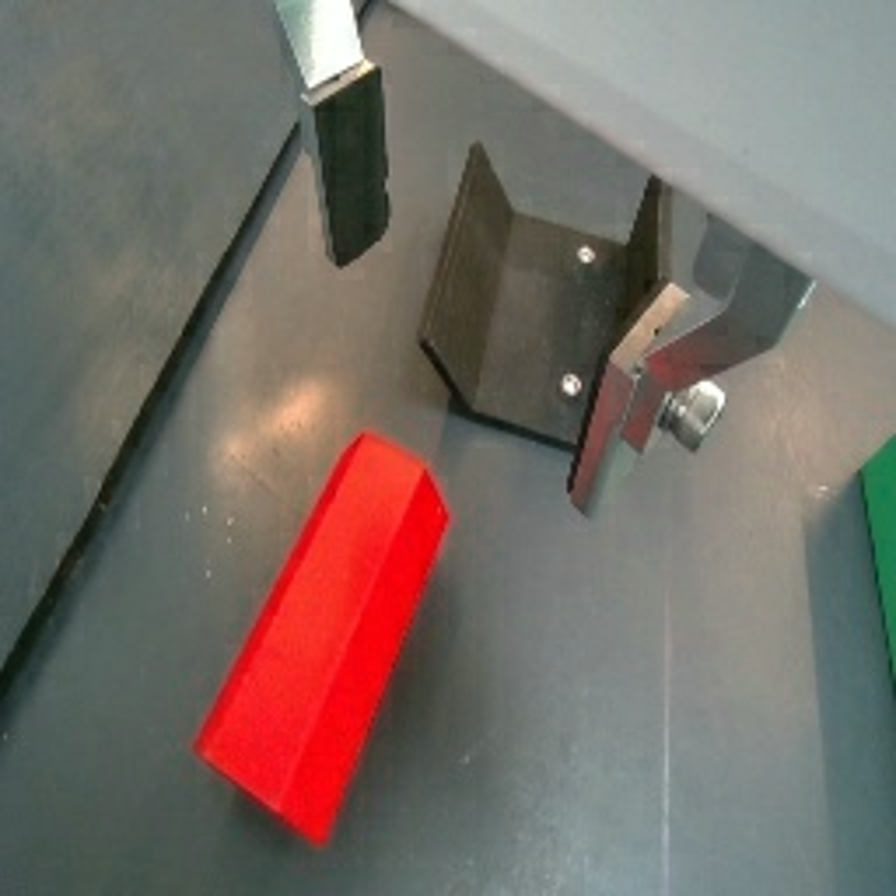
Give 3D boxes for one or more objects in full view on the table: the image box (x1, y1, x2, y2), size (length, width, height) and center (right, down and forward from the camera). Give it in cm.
- red hexagonal block: [196, 434, 448, 844]; [9.9, 4.4, 4.5]; [-3.9, 5.1, 20.1] cm

